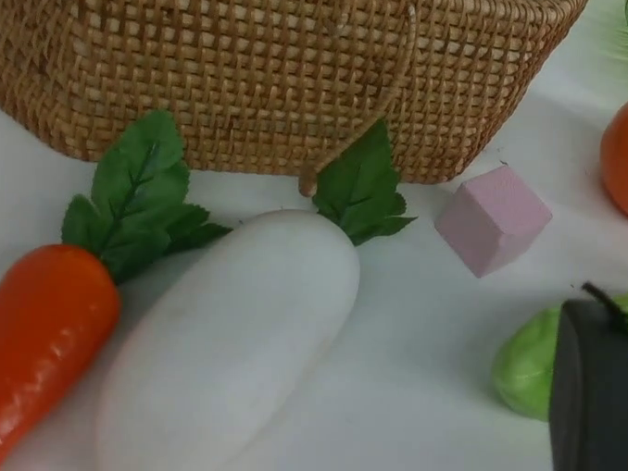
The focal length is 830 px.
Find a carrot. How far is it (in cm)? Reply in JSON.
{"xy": [37, 333], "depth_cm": 26.3}
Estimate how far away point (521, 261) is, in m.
0.416
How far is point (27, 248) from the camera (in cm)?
32.3
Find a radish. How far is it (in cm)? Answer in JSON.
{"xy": [234, 333], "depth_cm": 27.7}
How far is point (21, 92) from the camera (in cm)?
34.7
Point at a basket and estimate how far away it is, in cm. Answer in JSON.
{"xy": [275, 28], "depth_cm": 33.0}
